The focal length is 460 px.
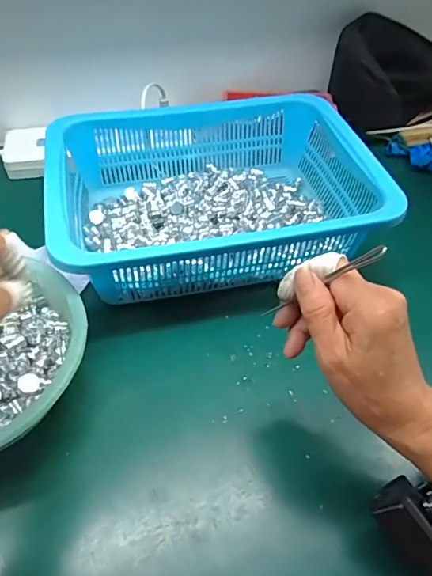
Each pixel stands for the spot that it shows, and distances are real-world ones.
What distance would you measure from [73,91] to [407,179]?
0.490 metres

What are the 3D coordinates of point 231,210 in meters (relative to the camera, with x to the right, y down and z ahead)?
(0.017, -0.086, 0.507)

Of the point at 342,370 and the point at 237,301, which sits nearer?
the point at 342,370

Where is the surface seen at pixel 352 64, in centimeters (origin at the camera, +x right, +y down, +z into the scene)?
(17.8, -29.2, 59.5)

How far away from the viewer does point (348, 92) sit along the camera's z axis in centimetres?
62.0

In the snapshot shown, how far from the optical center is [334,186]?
51.0 cm

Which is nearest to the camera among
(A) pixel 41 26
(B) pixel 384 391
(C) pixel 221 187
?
(B) pixel 384 391

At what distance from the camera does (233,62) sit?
2.196 ft

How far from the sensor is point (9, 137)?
1.910 feet

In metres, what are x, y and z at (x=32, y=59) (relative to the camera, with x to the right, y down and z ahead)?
(-0.250, -0.312, 0.623)

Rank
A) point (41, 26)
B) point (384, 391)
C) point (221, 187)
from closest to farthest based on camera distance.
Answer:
point (384, 391) → point (221, 187) → point (41, 26)

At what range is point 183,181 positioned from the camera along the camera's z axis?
21.60 inches

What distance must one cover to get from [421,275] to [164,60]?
475 mm

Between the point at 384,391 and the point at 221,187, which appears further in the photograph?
the point at 221,187

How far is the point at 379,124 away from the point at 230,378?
1.427 feet

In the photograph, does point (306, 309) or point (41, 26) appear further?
point (41, 26)

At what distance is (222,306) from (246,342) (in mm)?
56

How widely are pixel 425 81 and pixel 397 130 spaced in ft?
0.349

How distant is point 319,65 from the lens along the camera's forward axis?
635 millimetres

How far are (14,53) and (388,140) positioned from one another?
0.521 m

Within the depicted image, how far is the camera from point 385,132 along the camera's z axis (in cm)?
63.6

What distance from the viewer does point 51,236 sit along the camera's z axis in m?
0.370

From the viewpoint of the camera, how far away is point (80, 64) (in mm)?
650
